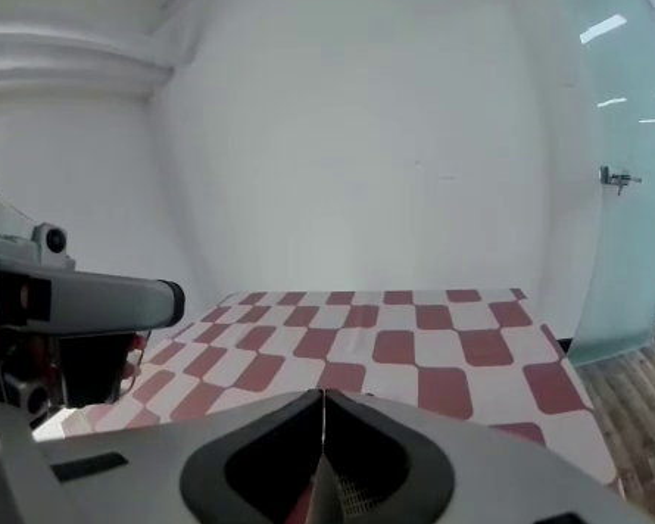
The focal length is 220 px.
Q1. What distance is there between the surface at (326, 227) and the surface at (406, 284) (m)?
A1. I'd say 0.491 meters.

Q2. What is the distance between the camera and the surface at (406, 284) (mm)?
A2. About 1065 millimeters from the camera.

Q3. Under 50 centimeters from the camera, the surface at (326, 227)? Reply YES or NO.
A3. NO

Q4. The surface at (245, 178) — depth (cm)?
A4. Roughly 112.9 centimeters.

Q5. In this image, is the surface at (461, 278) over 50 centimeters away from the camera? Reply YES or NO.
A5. YES

